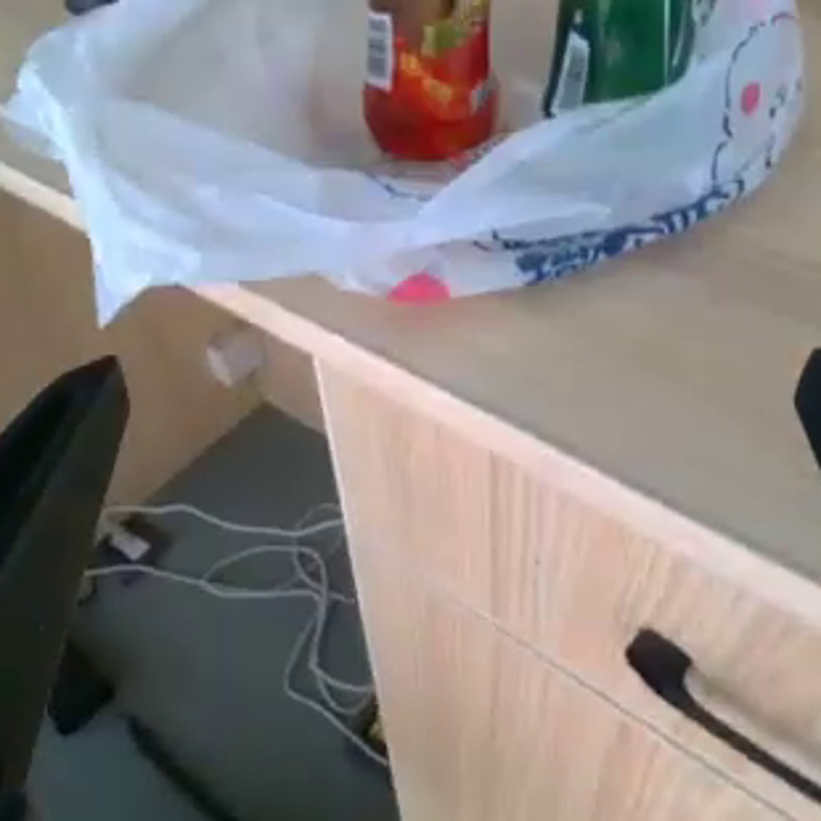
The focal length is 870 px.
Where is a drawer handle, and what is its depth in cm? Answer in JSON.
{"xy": [658, 658], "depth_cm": 31.5}
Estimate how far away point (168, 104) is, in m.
0.38
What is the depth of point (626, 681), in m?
0.35
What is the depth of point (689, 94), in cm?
33.9
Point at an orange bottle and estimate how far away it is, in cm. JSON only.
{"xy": [427, 101], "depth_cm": 38.5}
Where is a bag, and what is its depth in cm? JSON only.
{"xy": [186, 96], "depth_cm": 38.1}
